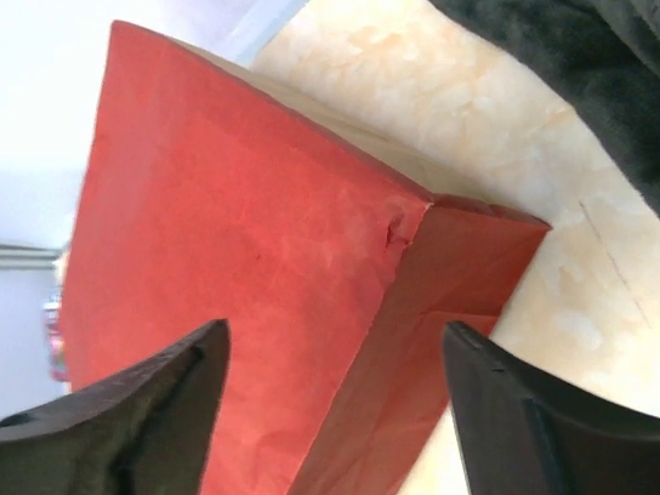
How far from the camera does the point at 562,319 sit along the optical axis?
0.231 metres

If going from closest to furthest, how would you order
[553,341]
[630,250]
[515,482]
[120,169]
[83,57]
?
[515,482]
[630,250]
[553,341]
[120,169]
[83,57]

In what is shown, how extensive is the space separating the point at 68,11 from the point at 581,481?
479mm

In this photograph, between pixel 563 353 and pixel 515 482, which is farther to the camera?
pixel 563 353

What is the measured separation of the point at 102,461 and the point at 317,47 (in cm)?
35.4

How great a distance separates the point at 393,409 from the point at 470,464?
0.366 ft

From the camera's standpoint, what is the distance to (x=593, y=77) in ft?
0.671

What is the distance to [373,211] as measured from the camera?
0.162m

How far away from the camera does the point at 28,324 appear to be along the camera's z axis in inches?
32.53

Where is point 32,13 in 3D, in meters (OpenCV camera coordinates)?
(-0.242, -0.190, 0.399)

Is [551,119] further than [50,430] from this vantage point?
Yes

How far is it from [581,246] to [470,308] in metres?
0.064

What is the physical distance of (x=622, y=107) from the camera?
197 millimetres

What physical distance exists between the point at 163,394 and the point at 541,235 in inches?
7.91

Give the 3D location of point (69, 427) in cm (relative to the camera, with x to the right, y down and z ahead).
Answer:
(-3.8, 2.6, 6.9)

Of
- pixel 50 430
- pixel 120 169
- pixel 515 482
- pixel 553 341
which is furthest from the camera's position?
pixel 120 169

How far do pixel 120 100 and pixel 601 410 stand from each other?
33.8 centimetres

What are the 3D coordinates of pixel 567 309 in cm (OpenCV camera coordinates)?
(11.8, 3.1, 23.0)

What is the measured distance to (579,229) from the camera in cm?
22.8

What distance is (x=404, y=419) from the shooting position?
0.797 ft

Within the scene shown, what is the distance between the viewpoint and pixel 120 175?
32.7 cm

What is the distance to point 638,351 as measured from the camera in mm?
206

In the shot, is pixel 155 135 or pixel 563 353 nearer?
pixel 563 353
